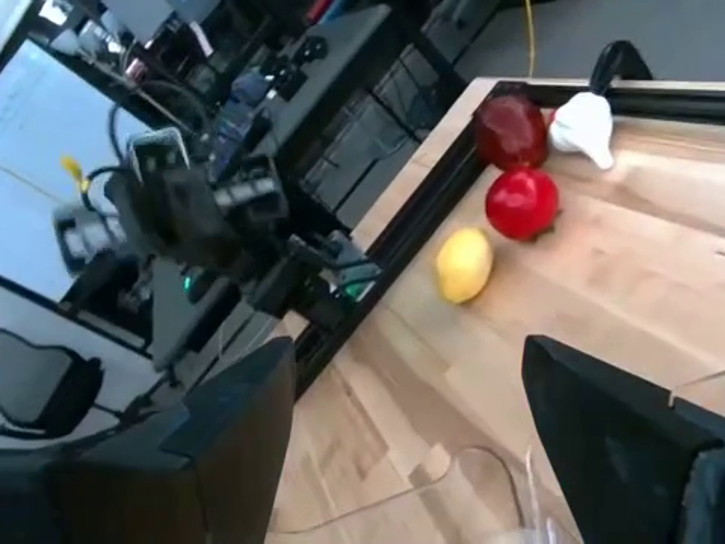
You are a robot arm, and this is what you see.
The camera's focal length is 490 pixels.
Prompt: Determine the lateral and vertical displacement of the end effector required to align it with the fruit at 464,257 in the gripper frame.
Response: 8.1 cm to the right, 9.9 cm down

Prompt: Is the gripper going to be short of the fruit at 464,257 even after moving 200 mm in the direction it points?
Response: yes

